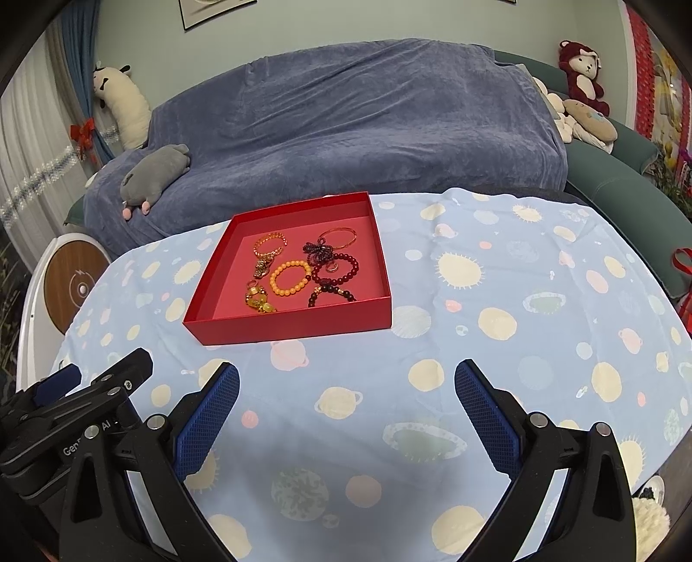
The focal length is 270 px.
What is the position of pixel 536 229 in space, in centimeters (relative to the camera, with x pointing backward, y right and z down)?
(-37.0, 32.5, -10.6)

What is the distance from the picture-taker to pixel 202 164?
113.3 cm

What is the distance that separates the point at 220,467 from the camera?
197 mm

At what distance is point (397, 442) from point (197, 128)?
1641 mm

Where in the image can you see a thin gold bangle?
[337, 237]

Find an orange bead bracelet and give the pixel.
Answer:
[291,279]

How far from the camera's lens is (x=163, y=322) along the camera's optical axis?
1.137 ft

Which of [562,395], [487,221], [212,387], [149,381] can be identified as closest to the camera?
[212,387]

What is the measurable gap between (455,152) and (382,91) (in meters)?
0.506

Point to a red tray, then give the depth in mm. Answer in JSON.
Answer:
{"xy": [299, 331], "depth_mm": 284}

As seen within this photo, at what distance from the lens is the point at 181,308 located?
0.362 m

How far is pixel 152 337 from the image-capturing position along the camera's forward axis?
327 millimetres

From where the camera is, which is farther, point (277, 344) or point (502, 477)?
point (277, 344)

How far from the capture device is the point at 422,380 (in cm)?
24.0

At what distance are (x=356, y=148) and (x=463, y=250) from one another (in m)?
0.691

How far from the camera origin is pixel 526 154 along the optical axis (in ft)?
2.608

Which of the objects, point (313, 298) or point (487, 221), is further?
point (487, 221)

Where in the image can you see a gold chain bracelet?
(269, 243)

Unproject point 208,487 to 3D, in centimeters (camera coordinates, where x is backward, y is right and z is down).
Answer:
(-18.1, -13.5, 19.0)

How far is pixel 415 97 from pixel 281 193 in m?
0.778

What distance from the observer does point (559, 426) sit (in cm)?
17.0
